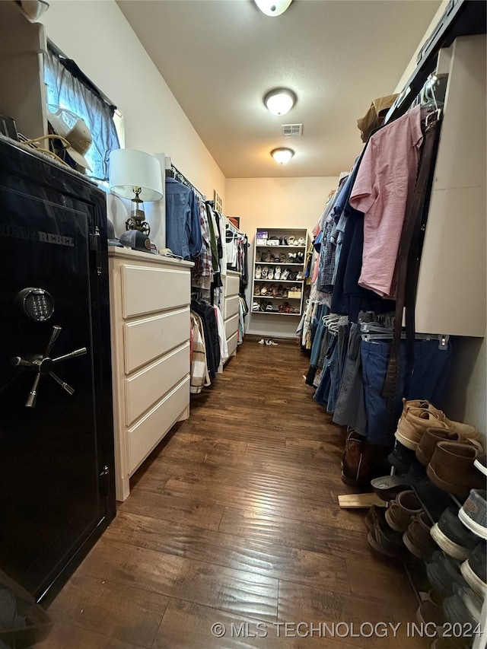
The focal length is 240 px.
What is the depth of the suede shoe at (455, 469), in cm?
64.9
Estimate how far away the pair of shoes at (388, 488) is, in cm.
94.3
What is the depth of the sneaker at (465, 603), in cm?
58.2
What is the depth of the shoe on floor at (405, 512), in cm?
84.4
